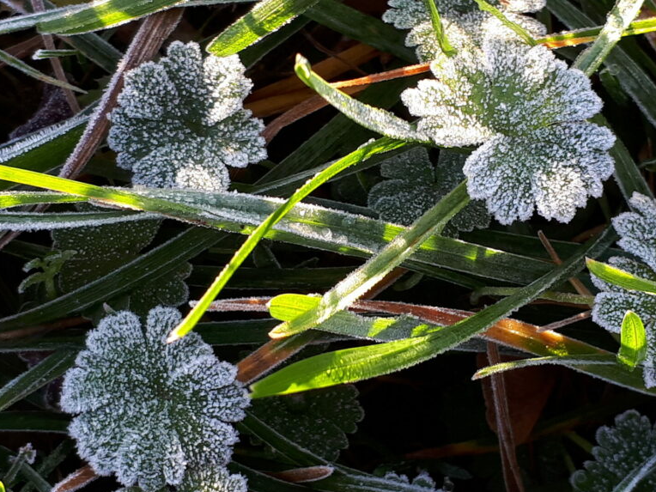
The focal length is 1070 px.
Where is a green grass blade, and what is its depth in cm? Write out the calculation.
Pixel: (419, 345)
Endpoints: (252, 395), (614, 237)
Size in the image = √((614 - 252)² + (395 - 237)²) = 395 px
Physical size ≈ 5.5 cm
Depth = focal length · physical size / size in the image = 1070 · 5.5 / 395 = 14.9 cm
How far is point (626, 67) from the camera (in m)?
0.182
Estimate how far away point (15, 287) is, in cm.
19.9
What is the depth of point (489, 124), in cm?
15.7
